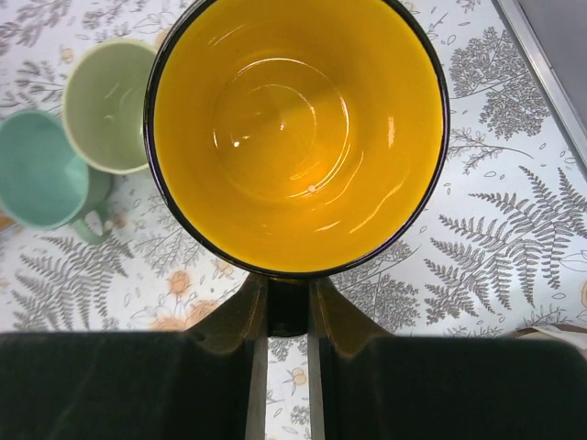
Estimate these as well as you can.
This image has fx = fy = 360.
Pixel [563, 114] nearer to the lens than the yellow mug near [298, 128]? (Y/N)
N
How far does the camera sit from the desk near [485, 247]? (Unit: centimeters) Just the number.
28.7
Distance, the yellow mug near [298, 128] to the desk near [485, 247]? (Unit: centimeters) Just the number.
21.4
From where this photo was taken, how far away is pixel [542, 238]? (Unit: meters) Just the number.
0.280
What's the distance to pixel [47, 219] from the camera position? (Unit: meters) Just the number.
0.285
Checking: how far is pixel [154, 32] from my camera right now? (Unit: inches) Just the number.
12.6
